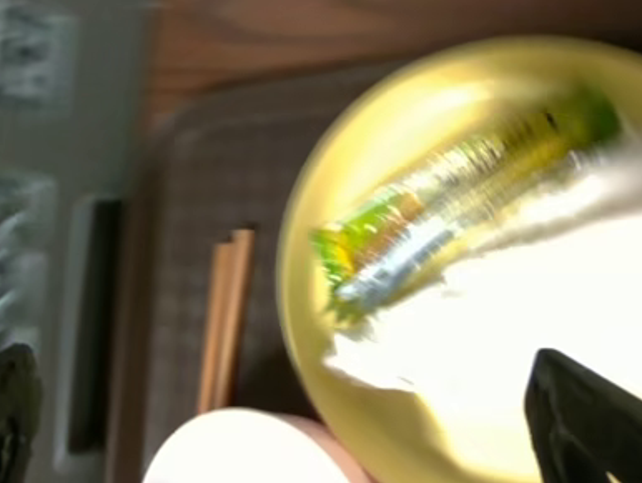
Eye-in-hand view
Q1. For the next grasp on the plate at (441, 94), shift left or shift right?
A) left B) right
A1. B

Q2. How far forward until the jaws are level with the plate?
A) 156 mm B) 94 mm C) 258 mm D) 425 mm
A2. A

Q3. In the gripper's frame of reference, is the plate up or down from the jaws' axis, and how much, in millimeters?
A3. up by 16 mm

